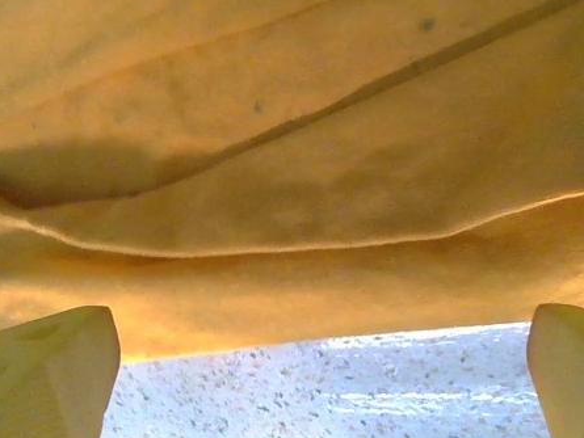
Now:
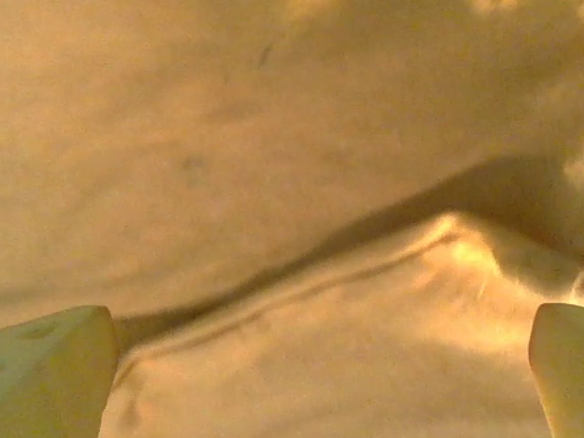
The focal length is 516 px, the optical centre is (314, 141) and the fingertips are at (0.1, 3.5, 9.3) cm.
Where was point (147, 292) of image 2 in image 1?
[177, 22]
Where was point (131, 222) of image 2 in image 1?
out of view
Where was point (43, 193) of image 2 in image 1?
out of view
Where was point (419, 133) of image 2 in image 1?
out of view
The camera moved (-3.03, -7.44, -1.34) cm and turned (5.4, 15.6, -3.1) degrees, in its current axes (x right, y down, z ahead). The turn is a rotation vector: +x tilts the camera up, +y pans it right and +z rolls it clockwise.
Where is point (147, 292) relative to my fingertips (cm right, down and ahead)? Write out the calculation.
In image 1: (177, 22)
Lens distortion: small
With the camera's turn undone = (177, 22) rotated by (-5.4, -15.6, 3.1) degrees = (21, 50)
Parallax in y = 50 − 292 = -242 px
Pixels from centre = 50 − 141 = -91 px
Depth = (focal length × move down − pixels from centre × move ahead) / parallax = (516 × (-7.44) − (-91) × (-1.34)) / (-242) = (-3839.04 − 121.94) / (-242) = -3960.98 / (-242) = 16.4 cm
Right of the camera = (x − centre x) × depth / focal length = (147 − 314) × 16.4 / 516 = -5.3 cm
Down from the camera = (y − centre y) × depth / focal length = (292 − 141) × 16.4 / 516 = 4.8 cm
From the fingertips = (right, down, depth) − fingertips = (-5.3, 4.8, 16.4) − (0.1, 3.5, 9.3) = (-5.4, 1.3, 7.1) cm
Between the fingers? no
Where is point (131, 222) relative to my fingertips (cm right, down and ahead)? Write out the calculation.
In image 1: out of view, so can't triangulate
Depth by eye ≈ 16.0 cm
Right of the camera = (x − centre x) × depth / focal length = (131 − 314) × 16.0 / 516 = -5.7 cm
Down from the camera = (y − centre y) × depth / focal length = (222 − 141) × 16.0 / 516 = 2.5 cm
From the fingertips = (right, down, depth) − fingertips = (-5.7, 2.5, 16.0) − (0.1, 3.5, 9.3) = (-5.8, -1.0, 6.7) cm
Between the fingers? no
